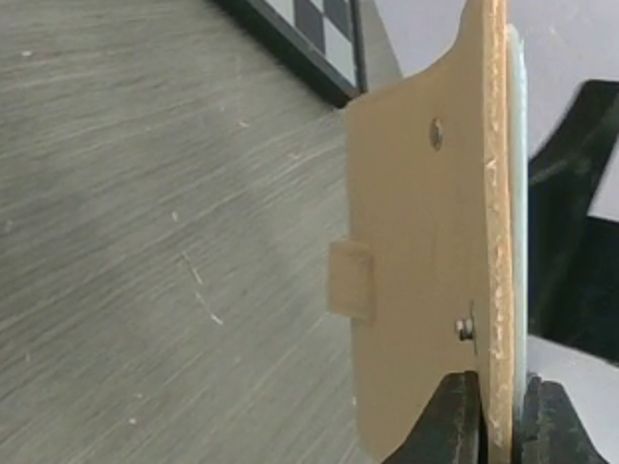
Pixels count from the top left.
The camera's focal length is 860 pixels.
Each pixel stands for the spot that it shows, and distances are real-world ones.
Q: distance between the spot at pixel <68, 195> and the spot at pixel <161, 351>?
2.9 in.
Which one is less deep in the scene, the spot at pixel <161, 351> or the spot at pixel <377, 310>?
The spot at pixel <377, 310>.
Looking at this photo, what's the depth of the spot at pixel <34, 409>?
12.7 in.
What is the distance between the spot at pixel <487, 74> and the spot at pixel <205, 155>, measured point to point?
13.7 in.
